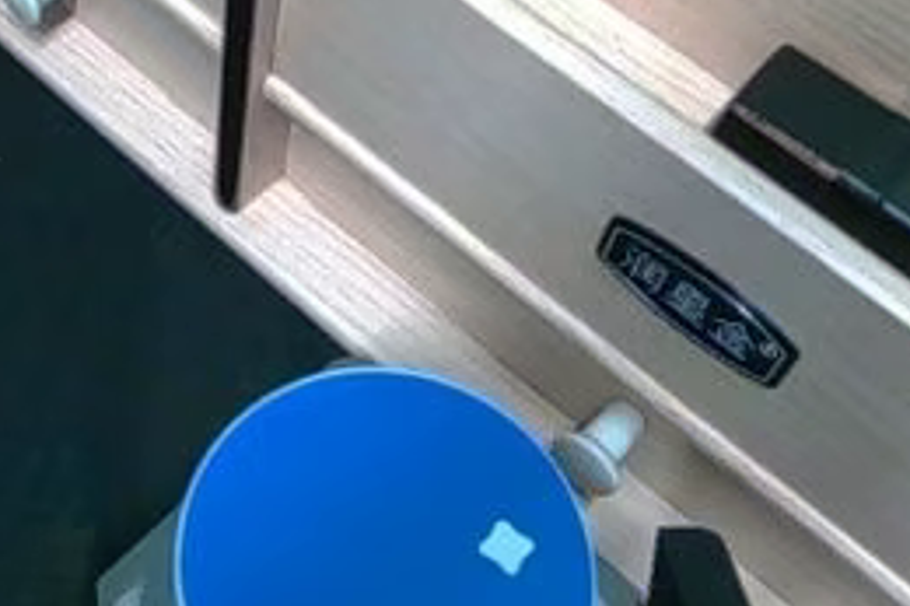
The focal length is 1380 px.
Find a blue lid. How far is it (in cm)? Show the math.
Location: (383, 548)
Opposite edges: (176, 576), (593, 576)
Apparent size = 593 - 176 = 417 px
True size ≈ 5.2 cm
Distance = focal length * true size / apparent size = 1380 * 5.2 / 417 = 17.2 cm
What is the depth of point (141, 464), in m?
0.234
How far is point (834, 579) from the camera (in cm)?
20.6
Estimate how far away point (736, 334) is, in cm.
18.1
